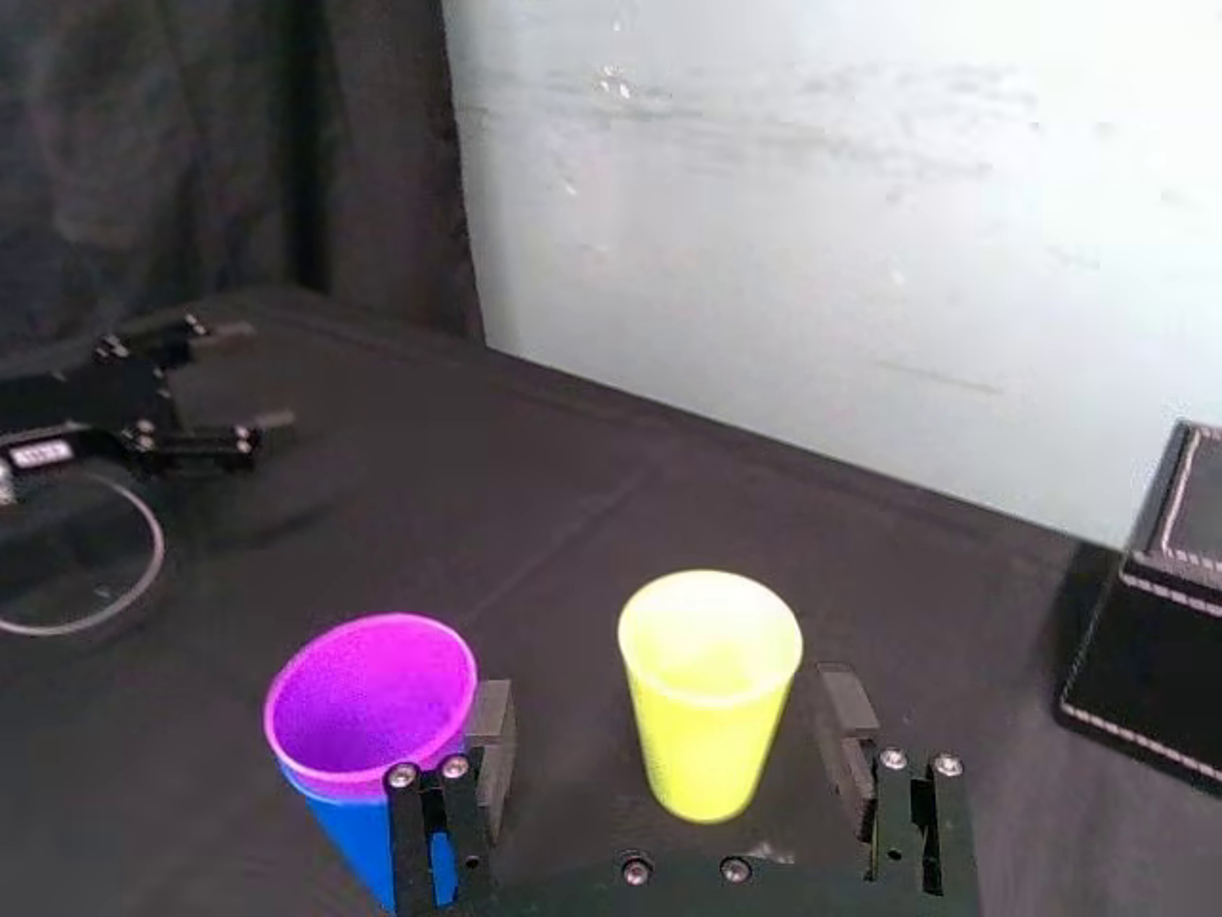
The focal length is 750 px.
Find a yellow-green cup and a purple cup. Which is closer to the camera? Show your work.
Yellow-green cup: pixel (711, 640), depth: about 30.1 cm
Purple cup: pixel (375, 696), depth: about 26.7 cm
Compare the depths: 26.7 < 30.1
Closer to the camera: purple cup
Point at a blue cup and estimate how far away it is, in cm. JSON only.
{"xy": [358, 826], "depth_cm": 22.0}
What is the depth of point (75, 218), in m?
0.692
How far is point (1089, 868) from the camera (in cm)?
27.2
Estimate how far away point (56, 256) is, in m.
0.694
